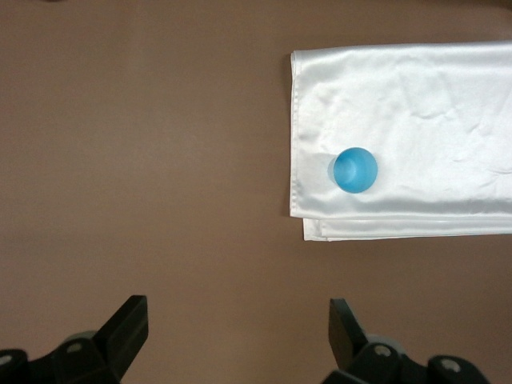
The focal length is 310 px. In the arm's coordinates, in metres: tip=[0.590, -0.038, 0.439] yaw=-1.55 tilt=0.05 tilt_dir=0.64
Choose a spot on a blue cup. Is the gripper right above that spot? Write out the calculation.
Blue cup: pixel (356, 170)
Spot straight below the gripper: (259, 215)
Offset right in the picture: about 0.164 m
Offset up in the picture: about 0.083 m
Picture right, in the arm's axes = (cos(yaw), sin(yaw)) = (cos(-1.55), sin(-1.55)) = (0.021, -1.000)
Picture up, in the arm's axes = (-sin(yaw), cos(yaw)) = (1.000, 0.021)
Move = offset right * picture right + offset up * picture up = 0.164 * (0.021, -1.000) + 0.083 * (1.000, 0.021) = (0.086, -0.162) m
Goal = tip + move = (0.590, -0.038) + (0.086, -0.162) = (0.676, -0.200) m
Distance to move = sqrt(0.086^2 + (-0.162)^2) = 0.183 m
Lined up (within 0.02 m)? 0.183 >= 0.02, so no
